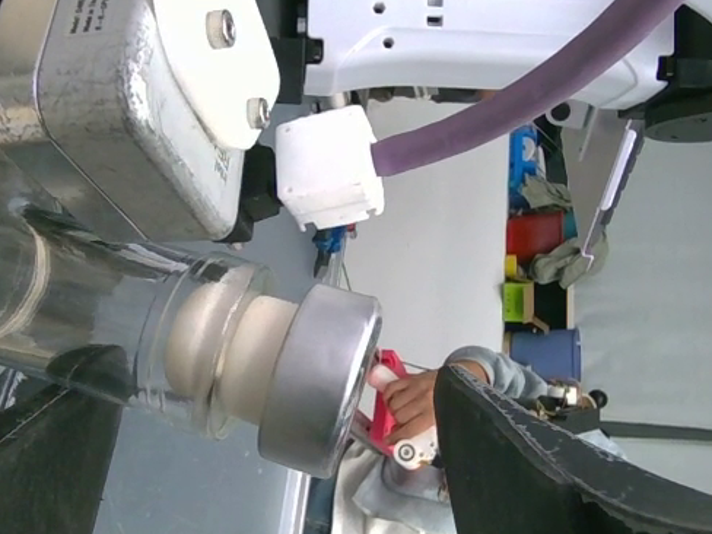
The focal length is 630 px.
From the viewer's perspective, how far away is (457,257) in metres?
2.646

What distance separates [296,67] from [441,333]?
7.437 ft

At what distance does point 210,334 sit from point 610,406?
2.731 metres

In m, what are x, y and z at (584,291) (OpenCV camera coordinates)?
(0.953, 0.101, 2.719)

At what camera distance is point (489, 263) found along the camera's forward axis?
8.562ft

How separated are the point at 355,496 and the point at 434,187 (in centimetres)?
190.4

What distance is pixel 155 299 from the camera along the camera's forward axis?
0.341ft

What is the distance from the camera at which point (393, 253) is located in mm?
2710

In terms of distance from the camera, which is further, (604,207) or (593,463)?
(604,207)

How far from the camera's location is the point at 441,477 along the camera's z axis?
3.334ft

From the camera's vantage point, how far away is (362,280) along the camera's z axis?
2.689 meters

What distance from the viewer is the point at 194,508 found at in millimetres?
532

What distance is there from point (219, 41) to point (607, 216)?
2.118ft

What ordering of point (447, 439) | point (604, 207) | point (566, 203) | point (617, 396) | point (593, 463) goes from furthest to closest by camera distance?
point (566, 203) > point (617, 396) > point (604, 207) > point (447, 439) > point (593, 463)

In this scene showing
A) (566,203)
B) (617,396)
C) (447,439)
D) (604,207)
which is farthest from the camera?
(566,203)

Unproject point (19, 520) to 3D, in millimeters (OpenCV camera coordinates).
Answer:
(-51, 38, 90)

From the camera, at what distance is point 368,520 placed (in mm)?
1077

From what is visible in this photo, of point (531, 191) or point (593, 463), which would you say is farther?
point (531, 191)

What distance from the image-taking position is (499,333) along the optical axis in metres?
2.486

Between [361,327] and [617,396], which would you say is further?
[617,396]

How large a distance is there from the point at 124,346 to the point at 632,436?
2.747 metres

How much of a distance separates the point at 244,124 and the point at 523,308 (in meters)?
2.565

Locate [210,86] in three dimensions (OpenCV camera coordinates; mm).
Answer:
(-22, -27, 92)
